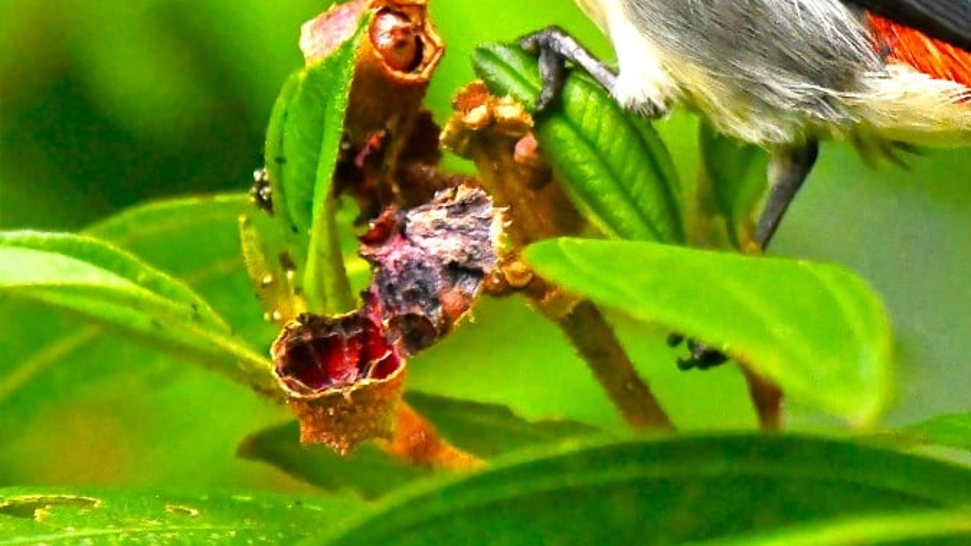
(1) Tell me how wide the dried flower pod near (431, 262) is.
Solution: 0.012 metres.
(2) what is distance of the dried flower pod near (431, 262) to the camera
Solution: 0.152 metres.
